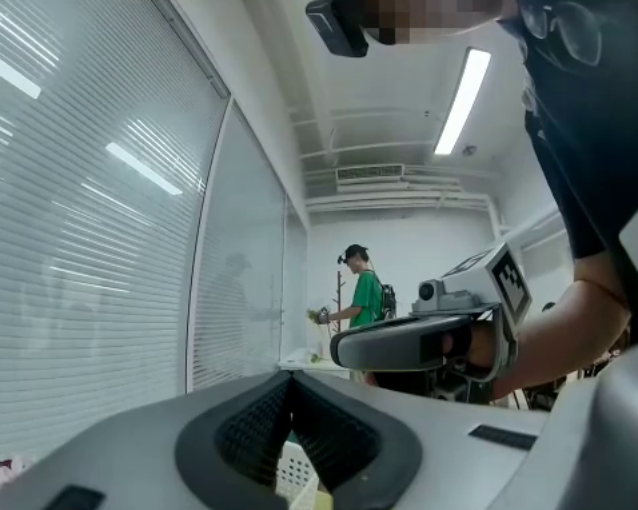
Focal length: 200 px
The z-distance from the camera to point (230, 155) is 0.97 meters.
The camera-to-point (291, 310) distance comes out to 1.93 meters.
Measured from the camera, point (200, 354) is 0.65 meters away.
